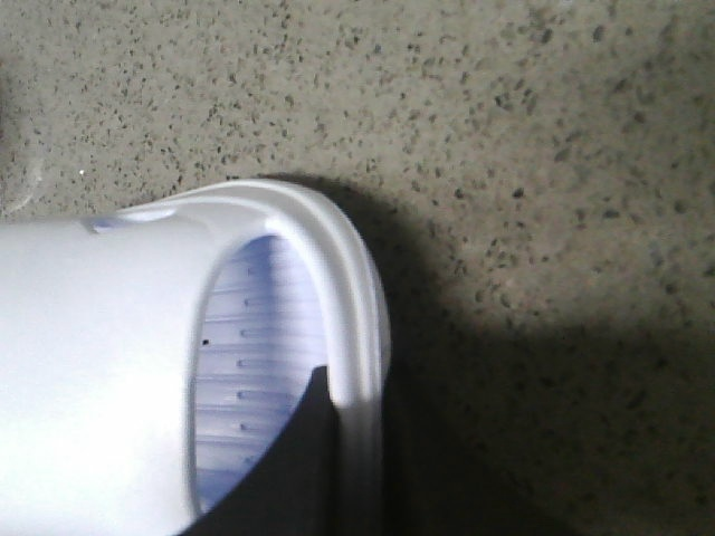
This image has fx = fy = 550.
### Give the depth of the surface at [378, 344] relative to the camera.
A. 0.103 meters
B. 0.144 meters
A

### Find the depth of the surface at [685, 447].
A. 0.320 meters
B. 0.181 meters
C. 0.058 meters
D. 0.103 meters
D

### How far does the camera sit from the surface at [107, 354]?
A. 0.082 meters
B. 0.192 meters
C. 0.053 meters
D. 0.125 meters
D

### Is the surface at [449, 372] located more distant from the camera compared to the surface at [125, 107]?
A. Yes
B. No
B

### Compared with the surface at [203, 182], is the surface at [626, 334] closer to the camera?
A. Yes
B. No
A

